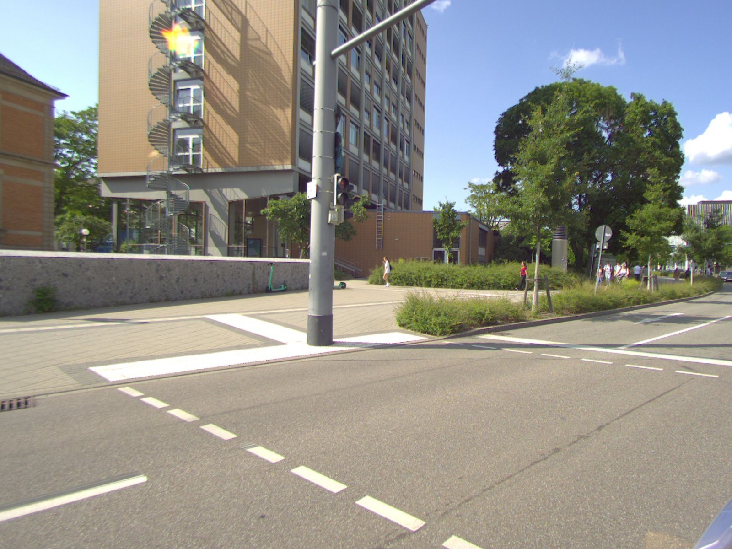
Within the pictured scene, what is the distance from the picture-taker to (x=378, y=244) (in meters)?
34.7

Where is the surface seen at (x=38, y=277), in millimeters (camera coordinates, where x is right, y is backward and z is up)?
(-7796, -11197, -75)

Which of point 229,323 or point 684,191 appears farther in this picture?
point 684,191

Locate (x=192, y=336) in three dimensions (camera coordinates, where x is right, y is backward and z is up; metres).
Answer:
(-3.37, -9.04, -1.17)

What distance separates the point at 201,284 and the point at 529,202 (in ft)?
35.8

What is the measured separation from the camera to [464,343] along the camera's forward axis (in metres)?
9.06

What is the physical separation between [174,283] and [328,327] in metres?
6.57

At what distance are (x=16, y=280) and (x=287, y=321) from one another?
20.4 ft

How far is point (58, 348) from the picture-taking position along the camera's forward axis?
7754 mm

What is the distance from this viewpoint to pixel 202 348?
8127 mm

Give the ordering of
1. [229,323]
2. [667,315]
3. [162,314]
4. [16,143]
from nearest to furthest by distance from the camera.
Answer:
[229,323]
[162,314]
[667,315]
[16,143]

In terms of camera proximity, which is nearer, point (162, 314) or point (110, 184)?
point (162, 314)

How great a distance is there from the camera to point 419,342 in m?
9.19

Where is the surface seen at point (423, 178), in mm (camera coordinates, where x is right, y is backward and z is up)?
(9240, -72195, 14737)

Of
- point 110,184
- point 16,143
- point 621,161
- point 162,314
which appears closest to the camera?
point 162,314

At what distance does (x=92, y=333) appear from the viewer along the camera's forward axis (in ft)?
29.5

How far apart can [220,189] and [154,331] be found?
27071 mm

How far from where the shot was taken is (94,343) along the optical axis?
8.18 m

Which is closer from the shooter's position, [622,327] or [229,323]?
[229,323]

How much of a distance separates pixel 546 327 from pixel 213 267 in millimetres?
10982

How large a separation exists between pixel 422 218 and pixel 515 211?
2062cm

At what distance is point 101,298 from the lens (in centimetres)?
1257

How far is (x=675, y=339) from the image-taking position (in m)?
9.58
